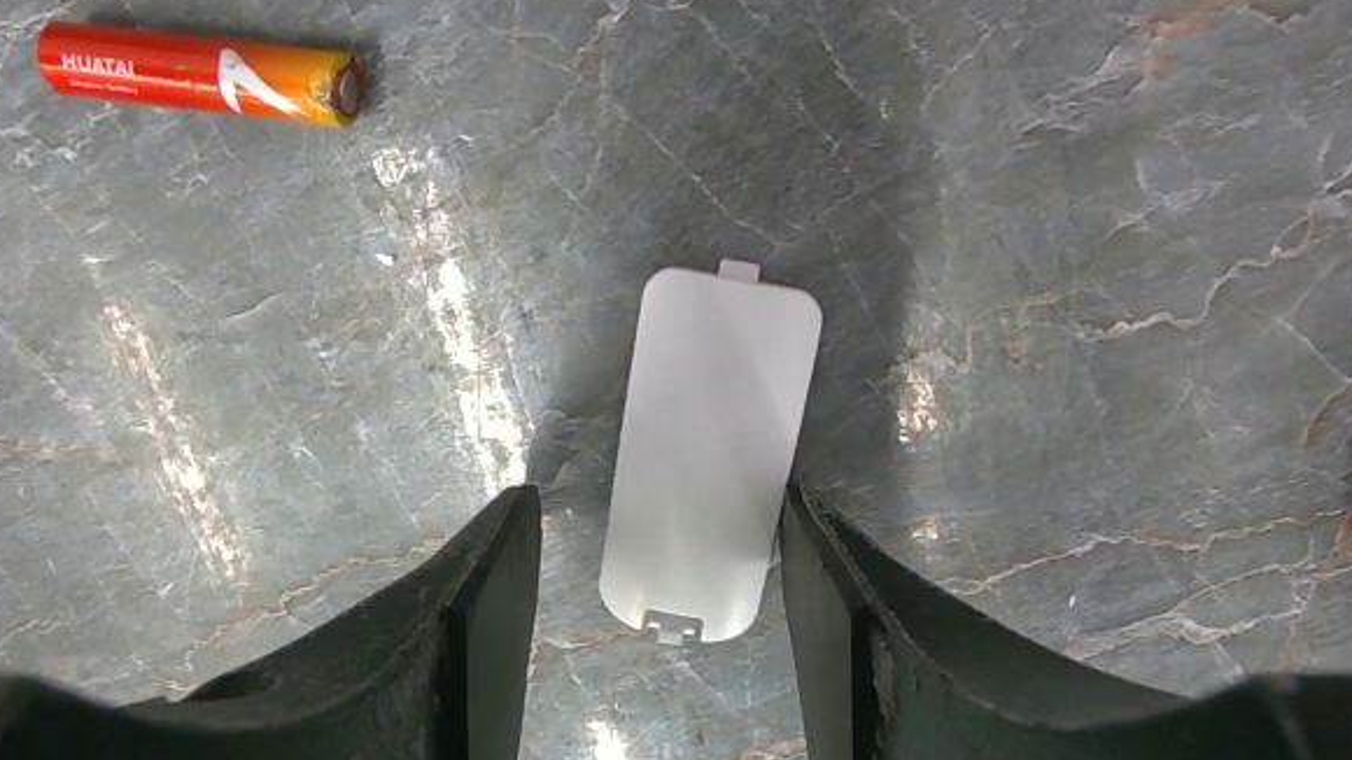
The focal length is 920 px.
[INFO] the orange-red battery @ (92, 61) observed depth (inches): 4.9
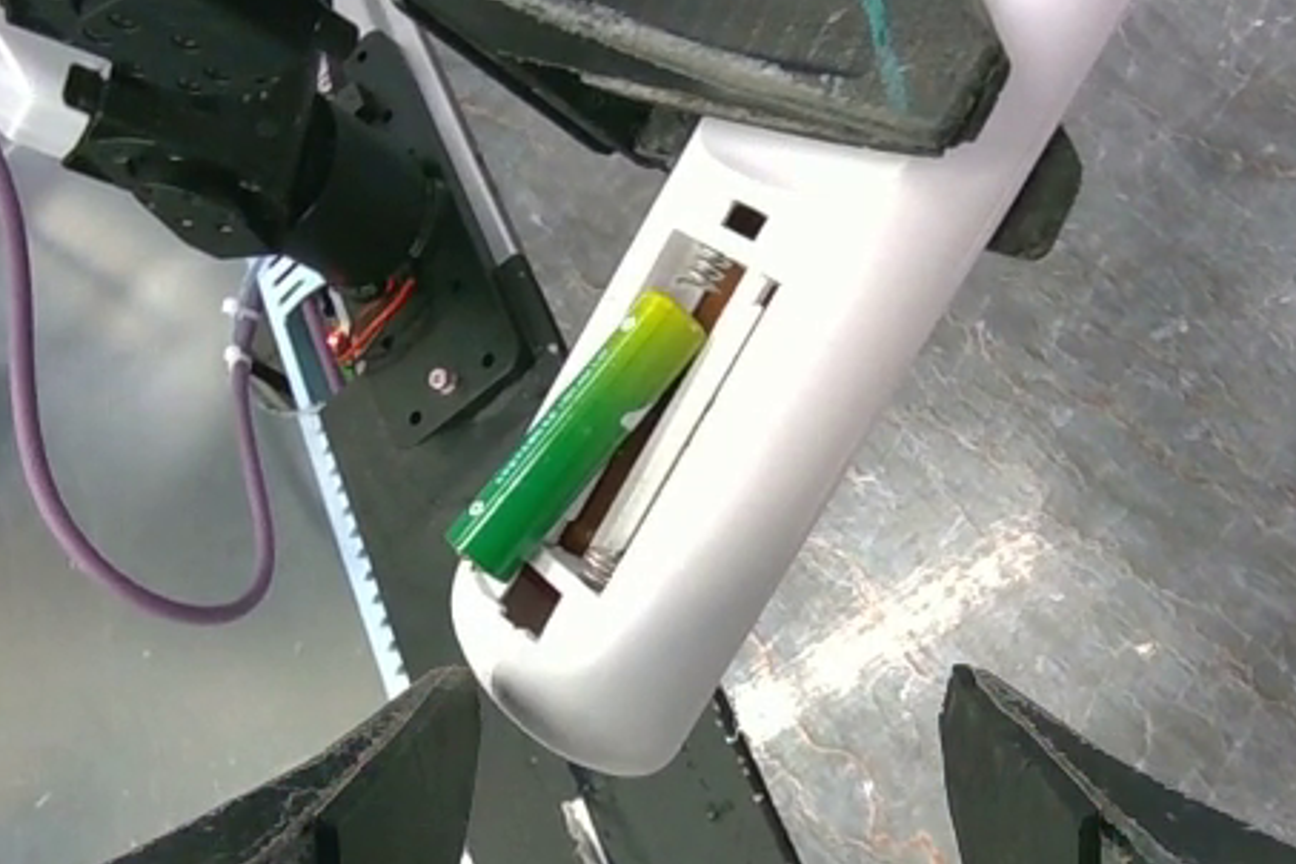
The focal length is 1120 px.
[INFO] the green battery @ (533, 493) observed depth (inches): 5.7
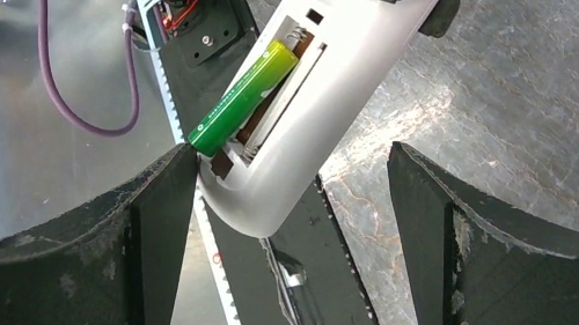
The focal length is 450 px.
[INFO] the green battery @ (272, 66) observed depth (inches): 5.5
